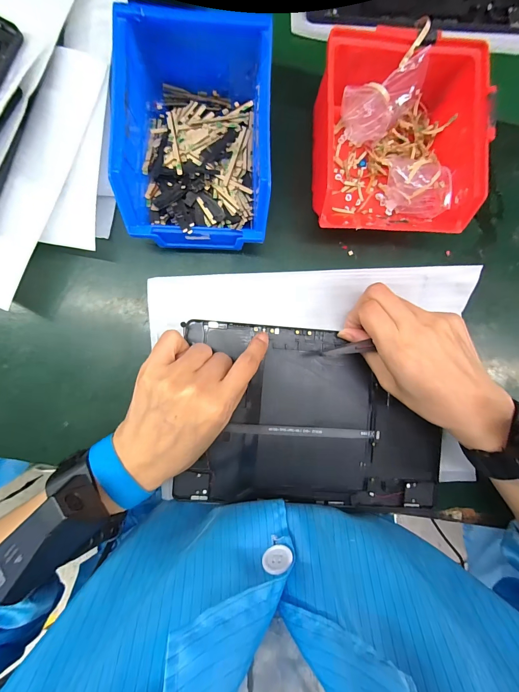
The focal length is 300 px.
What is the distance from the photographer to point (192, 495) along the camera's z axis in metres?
0.261

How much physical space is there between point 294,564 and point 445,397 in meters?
0.153

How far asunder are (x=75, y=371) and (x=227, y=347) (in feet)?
0.427

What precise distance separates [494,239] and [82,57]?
387 millimetres

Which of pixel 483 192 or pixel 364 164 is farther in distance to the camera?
pixel 364 164

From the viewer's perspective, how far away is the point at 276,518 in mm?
226

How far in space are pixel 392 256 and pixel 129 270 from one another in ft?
0.791

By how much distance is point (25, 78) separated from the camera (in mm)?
223

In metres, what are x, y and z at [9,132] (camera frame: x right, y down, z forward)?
(-0.186, -0.159, 0.227)

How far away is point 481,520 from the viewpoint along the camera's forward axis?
0.288 metres

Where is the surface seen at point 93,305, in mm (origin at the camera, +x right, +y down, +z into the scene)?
(-145, -35, 265)

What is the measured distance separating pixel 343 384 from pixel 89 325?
231mm

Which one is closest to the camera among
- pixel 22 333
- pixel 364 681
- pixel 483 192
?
pixel 364 681

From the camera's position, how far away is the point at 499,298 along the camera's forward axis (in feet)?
0.977

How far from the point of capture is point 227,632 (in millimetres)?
141

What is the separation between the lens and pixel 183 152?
9.53 inches

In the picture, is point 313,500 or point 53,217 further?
point 313,500

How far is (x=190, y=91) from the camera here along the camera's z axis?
10.05 inches

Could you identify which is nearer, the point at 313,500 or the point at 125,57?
the point at 125,57

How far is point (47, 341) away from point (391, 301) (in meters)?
0.286

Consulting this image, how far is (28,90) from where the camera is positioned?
226 millimetres

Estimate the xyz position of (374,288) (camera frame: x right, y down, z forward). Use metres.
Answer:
(0.092, -0.046, 0.243)

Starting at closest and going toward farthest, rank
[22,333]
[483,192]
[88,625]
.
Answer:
1. [88,625]
2. [483,192]
3. [22,333]
